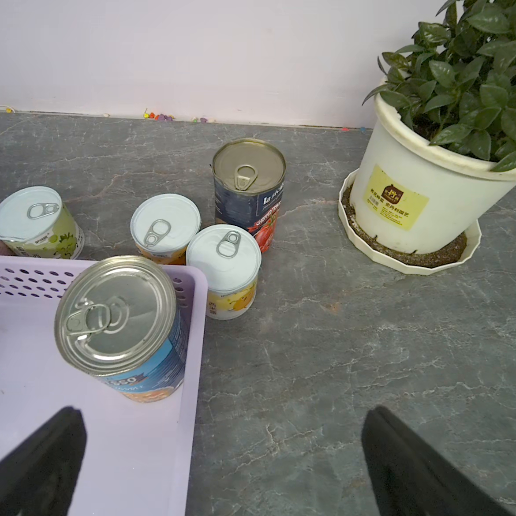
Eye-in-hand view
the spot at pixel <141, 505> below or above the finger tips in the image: below
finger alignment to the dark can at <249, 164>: right: 0.03 metres / up: 0.03 metres
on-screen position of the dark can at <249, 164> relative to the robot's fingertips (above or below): above
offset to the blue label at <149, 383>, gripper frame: left: 0.06 metres / down: 0.09 metres / forward: 0.10 metres
